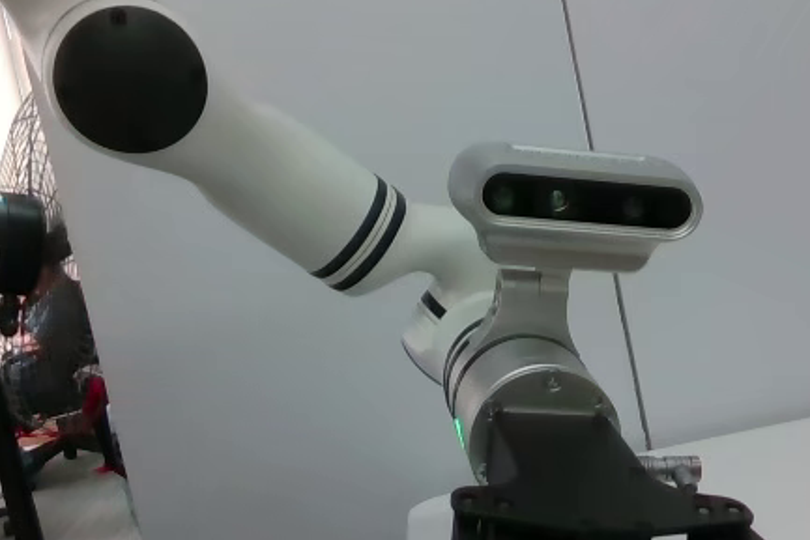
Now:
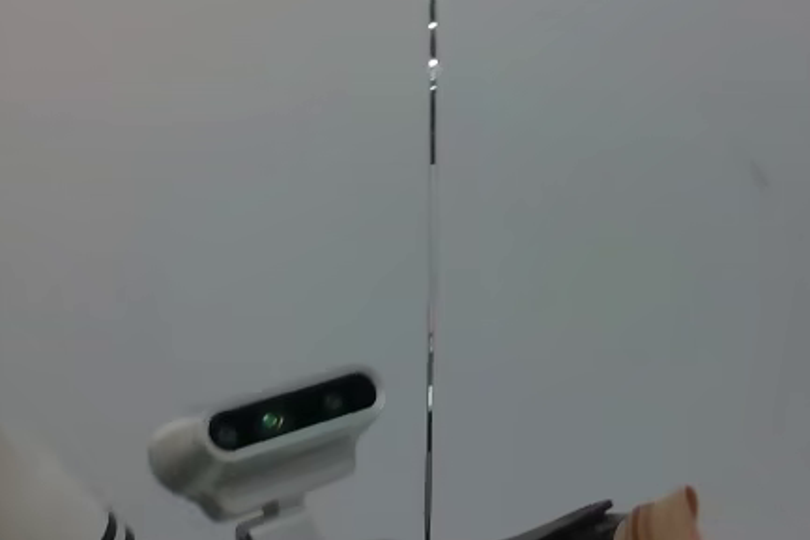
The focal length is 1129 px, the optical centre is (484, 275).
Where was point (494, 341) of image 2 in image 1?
[640, 58]
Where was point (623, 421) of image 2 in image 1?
[780, 108]
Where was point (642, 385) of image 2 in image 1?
[792, 69]
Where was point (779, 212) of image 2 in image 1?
out of view
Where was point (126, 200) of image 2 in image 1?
[263, 0]
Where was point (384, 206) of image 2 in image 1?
out of view
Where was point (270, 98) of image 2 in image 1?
out of view
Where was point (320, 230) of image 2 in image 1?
out of view
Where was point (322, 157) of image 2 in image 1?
out of view
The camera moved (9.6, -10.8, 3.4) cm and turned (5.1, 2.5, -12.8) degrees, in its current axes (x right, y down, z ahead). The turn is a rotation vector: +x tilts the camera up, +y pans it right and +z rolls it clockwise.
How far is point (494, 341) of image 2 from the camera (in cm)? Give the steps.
In image 1: (640, 58)
Lens distortion: small
With the camera's turn undone = (640, 58) rotated by (-5.1, -2.5, 12.8) degrees = (621, 194)
Shift in y = 194 - 341 = -147 px
Pixels from centre = 194 - 275 = -81 px
Depth = (focal length · move down - pixels from centre · move ahead) / shift = (1129 · (-10.8) - (-81) · 3.4) / (-147) = (-12193.2 - (-275.4)) / (-147) = -11917.8 / (-147) = 81.1 cm
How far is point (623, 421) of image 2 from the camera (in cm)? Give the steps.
In image 1: (780, 108)
Lens distortion: small
With the camera's turn undone = (780, 108) rotated by (-5.1, -2.5, 12.8) degrees = (744, 273)
Shift in y = 273 - 421 = -148 px
Pixels from centre = 273 - 275 = -2 px
Depth = (focal length · move down - pixels from centre · move ahead) / shift = (1129 · (-10.8) - (-2) · 3.4) / (-148) = (-12193.2 - (-6.8)) / (-148) = -12186.4 / (-148) = 82.3 cm
